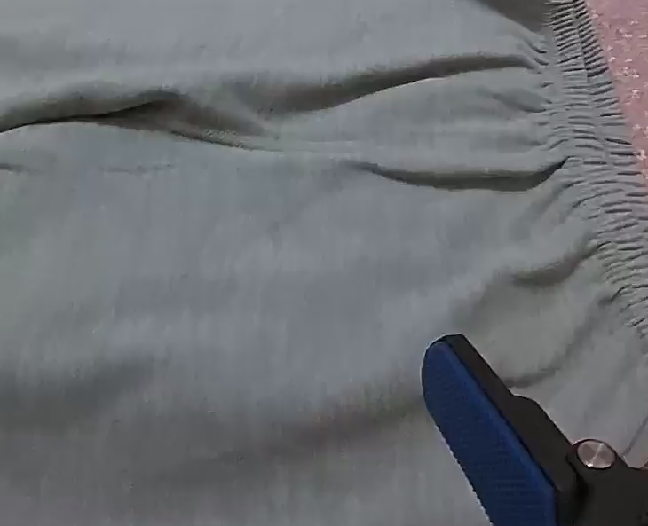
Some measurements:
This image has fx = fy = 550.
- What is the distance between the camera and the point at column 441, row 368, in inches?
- about 4.2in
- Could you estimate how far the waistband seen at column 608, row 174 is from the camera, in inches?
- about 8.9in
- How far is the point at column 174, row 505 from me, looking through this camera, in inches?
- about 6.1in
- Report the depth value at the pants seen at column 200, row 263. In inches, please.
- about 7.7in
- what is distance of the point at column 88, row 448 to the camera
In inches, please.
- about 6.2in
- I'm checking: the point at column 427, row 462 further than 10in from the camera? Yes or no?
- no
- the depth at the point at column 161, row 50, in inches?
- about 10.4in
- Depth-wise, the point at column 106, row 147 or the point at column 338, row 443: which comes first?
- the point at column 338, row 443
